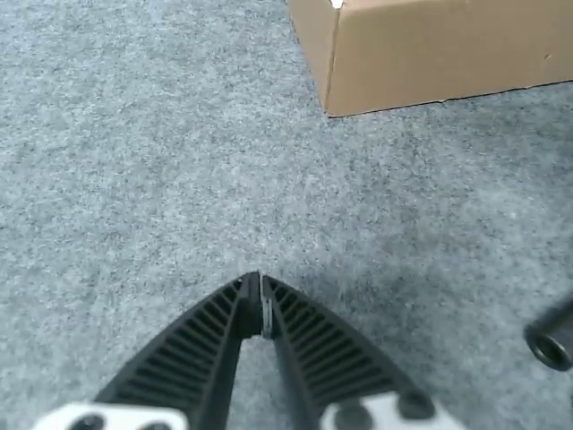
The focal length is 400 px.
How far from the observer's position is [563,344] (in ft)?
0.506

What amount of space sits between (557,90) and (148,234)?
24.0cm

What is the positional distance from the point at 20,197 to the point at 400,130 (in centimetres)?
19.7

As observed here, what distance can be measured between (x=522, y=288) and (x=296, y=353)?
131 mm

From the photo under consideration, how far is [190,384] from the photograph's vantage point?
3.37 inches

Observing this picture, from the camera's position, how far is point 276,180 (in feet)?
0.670

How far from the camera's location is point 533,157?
211 millimetres

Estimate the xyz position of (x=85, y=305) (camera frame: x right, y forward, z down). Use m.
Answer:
(-0.086, 0.176, 0.039)

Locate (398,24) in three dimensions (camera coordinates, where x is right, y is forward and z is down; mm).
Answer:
(49, 176, -83)

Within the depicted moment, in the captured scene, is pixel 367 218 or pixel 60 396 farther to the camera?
pixel 367 218

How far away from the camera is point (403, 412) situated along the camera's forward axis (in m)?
0.076

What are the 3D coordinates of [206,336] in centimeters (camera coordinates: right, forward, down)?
(-2.0, 10.2, 3.1)

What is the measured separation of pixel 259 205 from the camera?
198mm

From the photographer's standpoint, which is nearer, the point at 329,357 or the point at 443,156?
the point at 329,357

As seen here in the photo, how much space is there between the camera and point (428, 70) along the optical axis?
0.205 metres

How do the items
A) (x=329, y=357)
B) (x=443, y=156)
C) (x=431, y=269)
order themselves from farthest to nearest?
(x=443, y=156) → (x=431, y=269) → (x=329, y=357)

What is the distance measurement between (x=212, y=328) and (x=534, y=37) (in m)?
0.213

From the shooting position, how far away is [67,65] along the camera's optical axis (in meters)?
0.240

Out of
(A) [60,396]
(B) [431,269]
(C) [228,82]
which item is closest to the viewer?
(A) [60,396]

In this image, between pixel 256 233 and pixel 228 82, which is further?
pixel 228 82

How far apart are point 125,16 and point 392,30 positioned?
0.577 ft

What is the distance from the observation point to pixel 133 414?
0.244ft

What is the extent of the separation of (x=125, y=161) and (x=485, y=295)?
18.4cm
